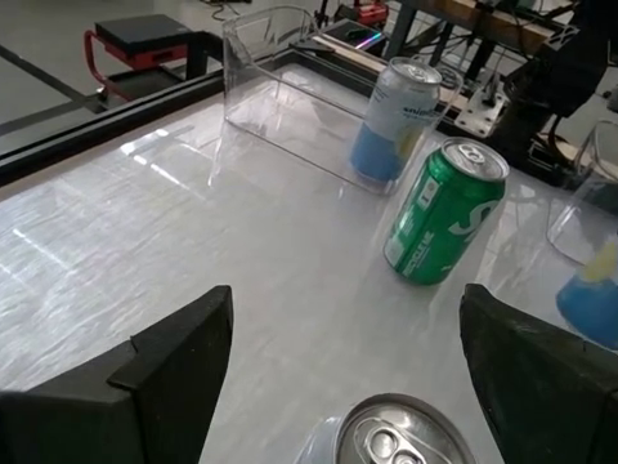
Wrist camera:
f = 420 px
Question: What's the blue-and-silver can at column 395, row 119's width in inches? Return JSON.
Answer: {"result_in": 2.4}

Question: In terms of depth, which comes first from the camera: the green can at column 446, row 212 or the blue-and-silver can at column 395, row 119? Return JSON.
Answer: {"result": "green can"}

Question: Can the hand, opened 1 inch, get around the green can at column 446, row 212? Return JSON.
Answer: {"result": false}

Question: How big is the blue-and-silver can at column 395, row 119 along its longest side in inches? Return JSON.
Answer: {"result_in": 5.3}

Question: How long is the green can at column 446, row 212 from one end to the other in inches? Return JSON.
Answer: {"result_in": 5.1}

